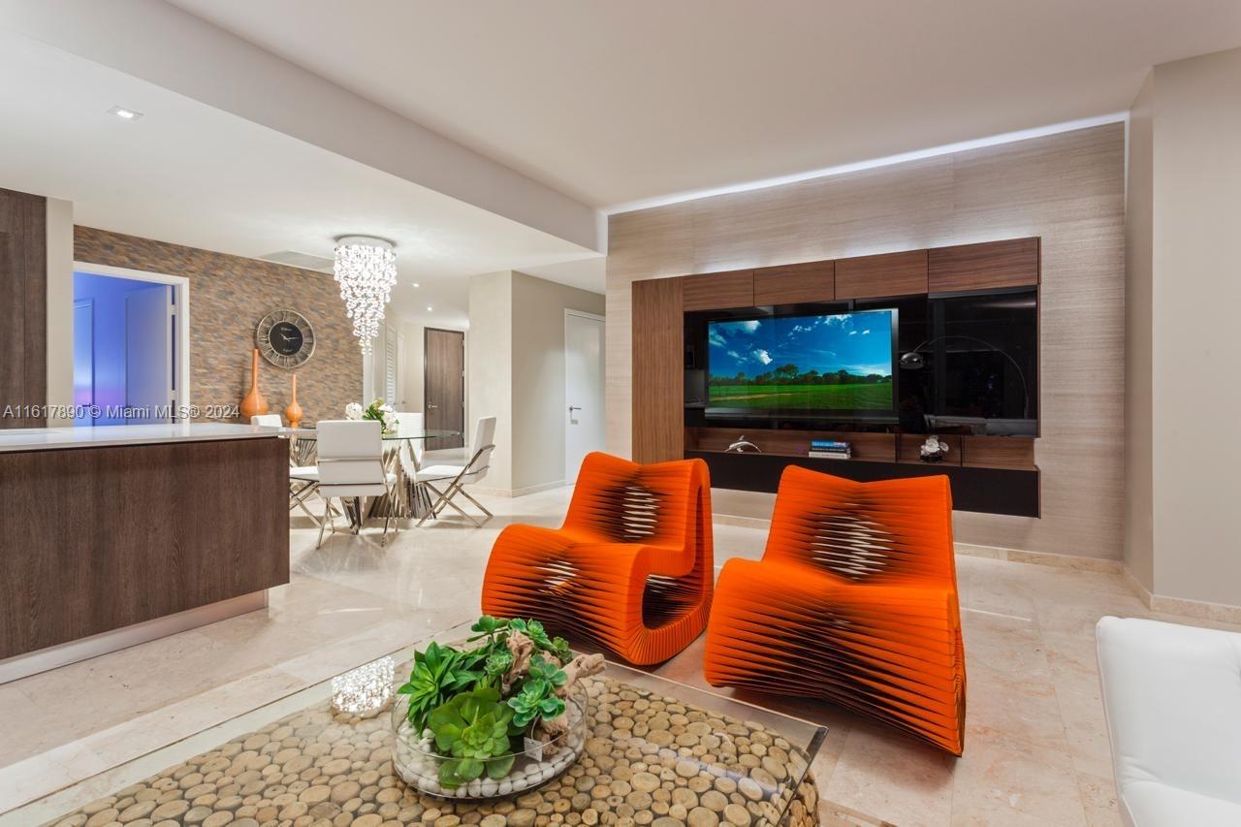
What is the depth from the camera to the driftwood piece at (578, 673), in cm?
145.3
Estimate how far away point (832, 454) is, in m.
4.383
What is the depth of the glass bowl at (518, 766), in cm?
118.3
